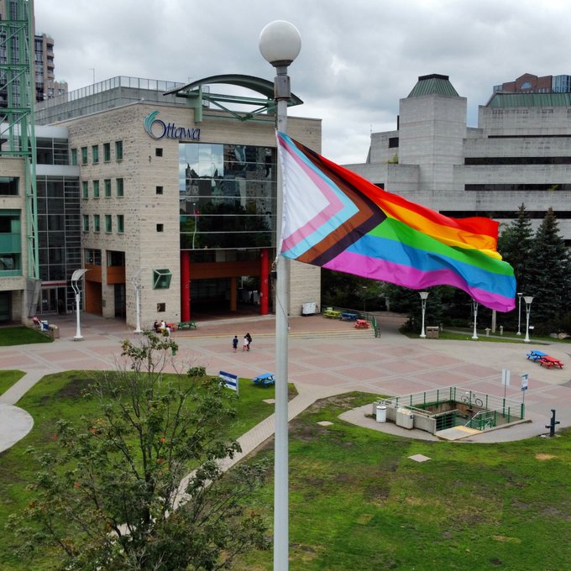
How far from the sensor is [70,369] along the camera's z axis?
3706 centimetres

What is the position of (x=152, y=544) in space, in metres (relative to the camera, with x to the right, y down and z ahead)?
(-1.85, 3.60, 9.55)

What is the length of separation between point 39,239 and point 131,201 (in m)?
11.4

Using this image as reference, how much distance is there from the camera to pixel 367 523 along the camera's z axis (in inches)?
739

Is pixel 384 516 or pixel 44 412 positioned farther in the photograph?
pixel 44 412

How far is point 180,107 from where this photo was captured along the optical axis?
1976 inches

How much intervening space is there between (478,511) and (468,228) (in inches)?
458

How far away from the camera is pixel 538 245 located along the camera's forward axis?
58.9 m

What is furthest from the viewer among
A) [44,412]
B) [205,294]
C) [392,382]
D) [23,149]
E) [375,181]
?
[375,181]

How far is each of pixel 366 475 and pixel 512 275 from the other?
43.2 feet

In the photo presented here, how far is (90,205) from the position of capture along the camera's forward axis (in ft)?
186

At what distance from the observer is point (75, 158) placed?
59.1m

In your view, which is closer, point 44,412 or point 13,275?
point 44,412

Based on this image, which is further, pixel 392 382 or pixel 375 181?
pixel 375 181

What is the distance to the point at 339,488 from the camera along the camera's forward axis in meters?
21.1

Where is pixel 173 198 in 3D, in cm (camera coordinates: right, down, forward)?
(-820, -636, 5025)

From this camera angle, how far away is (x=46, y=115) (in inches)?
3022

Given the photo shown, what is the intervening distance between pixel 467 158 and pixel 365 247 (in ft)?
238

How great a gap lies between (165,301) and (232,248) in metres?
6.77

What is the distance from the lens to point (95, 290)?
58.5 meters

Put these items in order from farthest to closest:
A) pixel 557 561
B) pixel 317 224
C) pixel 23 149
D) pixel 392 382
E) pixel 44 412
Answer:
1. pixel 23 149
2. pixel 392 382
3. pixel 44 412
4. pixel 557 561
5. pixel 317 224

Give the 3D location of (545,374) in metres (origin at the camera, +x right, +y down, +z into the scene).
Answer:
(14.87, 5.12, 39.28)

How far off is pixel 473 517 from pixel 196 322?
3587 centimetres
